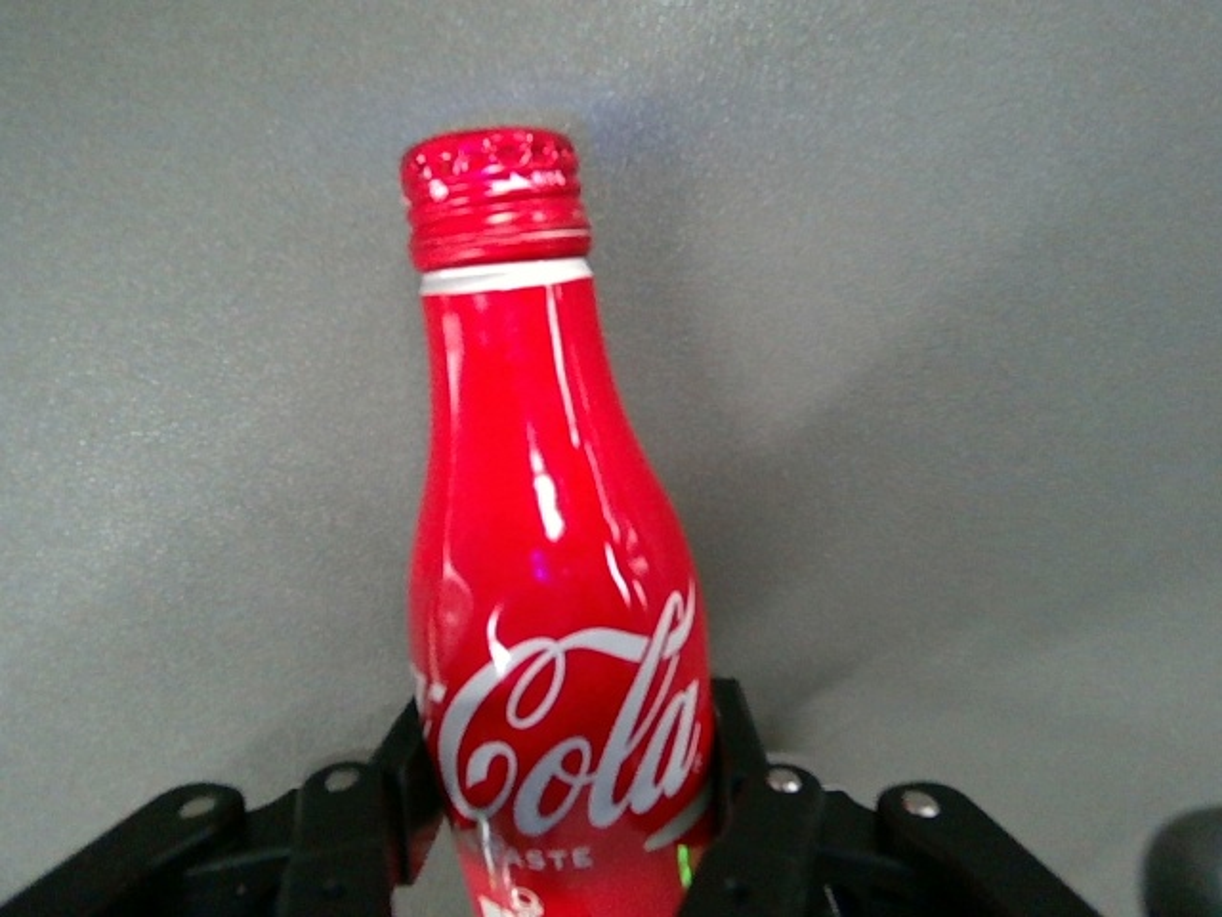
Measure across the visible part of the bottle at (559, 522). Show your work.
Physical span ≈ 4.0 cm
Edges: (417, 534), (674, 514)
Span in pixels = sqrt((674 - 417)^2 + (534 - 514)^2) = 258 px
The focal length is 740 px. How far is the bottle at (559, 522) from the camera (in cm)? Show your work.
Distance = focal length * physical span / span in pixels = 740 * 4.0 / 258 = 11.5 cm
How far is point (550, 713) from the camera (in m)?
0.11
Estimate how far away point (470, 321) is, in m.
0.11
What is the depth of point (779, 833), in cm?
9.0
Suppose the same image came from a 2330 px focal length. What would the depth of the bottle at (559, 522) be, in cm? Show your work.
Distance = focal length * physical span / span in pixels = 2330 * 4.0 / 258 = 36.1 cm
